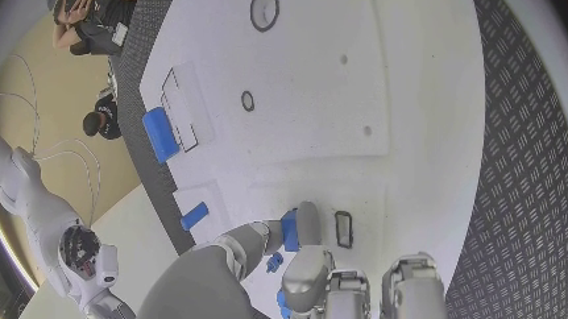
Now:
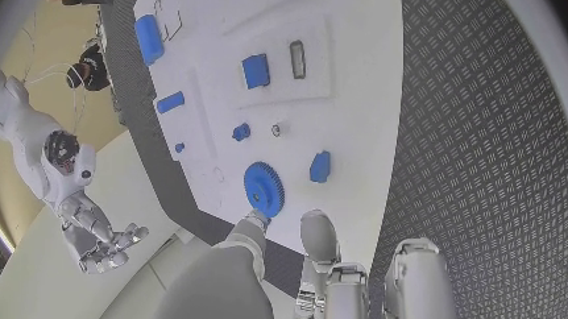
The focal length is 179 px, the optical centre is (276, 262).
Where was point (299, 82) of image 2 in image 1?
[344, 249]
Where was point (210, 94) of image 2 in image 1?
[237, 213]
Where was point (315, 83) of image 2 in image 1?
[362, 256]
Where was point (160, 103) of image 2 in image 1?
[182, 219]
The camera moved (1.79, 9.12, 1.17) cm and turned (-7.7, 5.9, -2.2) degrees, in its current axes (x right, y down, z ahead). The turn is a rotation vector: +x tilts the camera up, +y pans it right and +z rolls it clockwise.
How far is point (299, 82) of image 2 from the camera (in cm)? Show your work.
Match in image 1: (344, 249)
Lens distortion: too large to triangulate
Estimated depth ≈ 11.3 cm
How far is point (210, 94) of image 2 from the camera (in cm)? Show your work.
Match in image 1: (237, 213)
Lens distortion: too large to triangulate
Estimated depth ≈ 17.2 cm
